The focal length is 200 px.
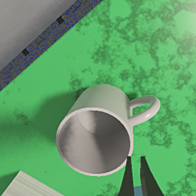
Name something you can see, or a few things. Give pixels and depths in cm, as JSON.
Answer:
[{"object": "mug", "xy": [101, 131], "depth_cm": 28.4}]

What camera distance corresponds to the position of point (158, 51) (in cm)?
23.9

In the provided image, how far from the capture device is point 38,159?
32.1 centimetres

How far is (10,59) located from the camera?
0.898m

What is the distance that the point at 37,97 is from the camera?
0.935 ft

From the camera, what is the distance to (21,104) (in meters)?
0.292

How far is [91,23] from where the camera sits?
0.239 m

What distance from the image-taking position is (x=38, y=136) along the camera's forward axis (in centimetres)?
30.7

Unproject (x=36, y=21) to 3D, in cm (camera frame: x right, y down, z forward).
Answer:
(-21.4, -26.8, 69.9)

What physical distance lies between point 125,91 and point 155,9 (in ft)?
0.354

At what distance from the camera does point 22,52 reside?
0.907m

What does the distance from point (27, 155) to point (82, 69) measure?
16.3 centimetres

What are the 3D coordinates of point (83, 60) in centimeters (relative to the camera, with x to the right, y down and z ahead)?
(-1.8, -4.9, 25.7)
